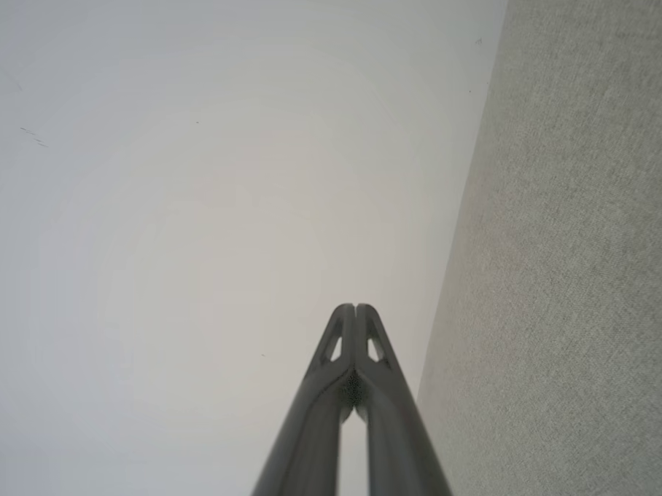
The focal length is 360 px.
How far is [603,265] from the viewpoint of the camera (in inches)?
6.16

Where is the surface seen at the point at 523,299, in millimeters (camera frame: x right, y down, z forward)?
(126, 34, 226)

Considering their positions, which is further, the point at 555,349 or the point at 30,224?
the point at 30,224

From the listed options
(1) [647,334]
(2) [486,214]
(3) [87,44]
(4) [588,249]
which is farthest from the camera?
(3) [87,44]

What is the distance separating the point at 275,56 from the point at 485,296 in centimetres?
38.9

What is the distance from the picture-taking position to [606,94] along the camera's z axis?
0.510 feet

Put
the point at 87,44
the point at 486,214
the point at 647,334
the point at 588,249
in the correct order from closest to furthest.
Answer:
the point at 647,334 → the point at 588,249 → the point at 486,214 → the point at 87,44

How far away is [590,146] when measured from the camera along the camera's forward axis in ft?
0.543

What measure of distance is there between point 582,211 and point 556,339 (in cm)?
7.1

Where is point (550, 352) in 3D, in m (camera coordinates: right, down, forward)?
(0.124, 0.060, 0.194)

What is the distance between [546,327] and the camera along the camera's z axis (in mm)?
199

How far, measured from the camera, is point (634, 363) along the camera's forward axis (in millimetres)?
138

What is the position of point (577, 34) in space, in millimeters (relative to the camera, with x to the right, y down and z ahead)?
(129, -112, 178)

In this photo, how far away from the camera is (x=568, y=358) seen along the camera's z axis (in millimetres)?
179

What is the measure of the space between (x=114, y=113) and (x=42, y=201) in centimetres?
17.4

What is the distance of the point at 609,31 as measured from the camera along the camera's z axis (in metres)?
0.154

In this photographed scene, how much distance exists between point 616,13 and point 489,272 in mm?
183

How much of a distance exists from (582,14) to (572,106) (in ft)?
0.151

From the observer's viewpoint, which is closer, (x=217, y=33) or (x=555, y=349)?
(x=555, y=349)

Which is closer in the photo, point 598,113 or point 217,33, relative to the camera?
point 598,113

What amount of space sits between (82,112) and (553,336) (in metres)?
0.585

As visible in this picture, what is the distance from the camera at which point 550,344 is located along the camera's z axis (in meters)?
0.196

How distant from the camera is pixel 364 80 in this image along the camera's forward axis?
1.560ft
